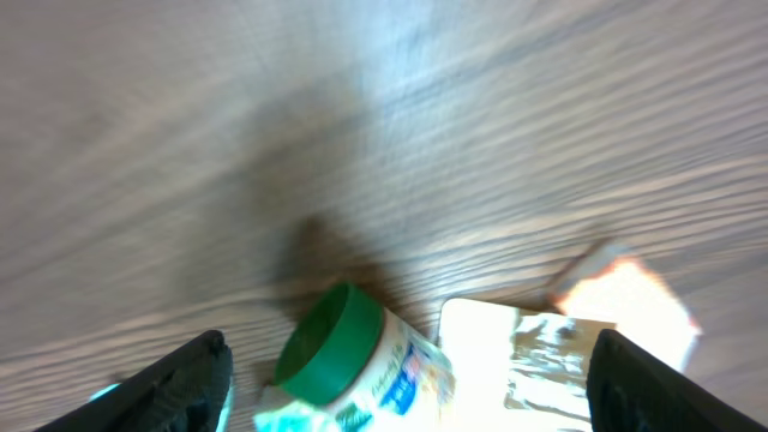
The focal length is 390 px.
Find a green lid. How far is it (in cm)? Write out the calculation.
Pixel: (329, 348)
Edge pixels: (294, 395), (367, 297)
Size in pixels = √((367 − 294)² + (395 − 297)²) = 122 px
Real size ≈ 5.8 cm
Depth = focal length × real size ÷ size in pixels = 390 × 5.8 ÷ 122 = 18.5 cm
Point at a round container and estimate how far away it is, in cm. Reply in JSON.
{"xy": [361, 366], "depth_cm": 18.2}
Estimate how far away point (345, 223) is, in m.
0.232
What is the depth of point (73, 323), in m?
0.234
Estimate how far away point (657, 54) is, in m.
0.222
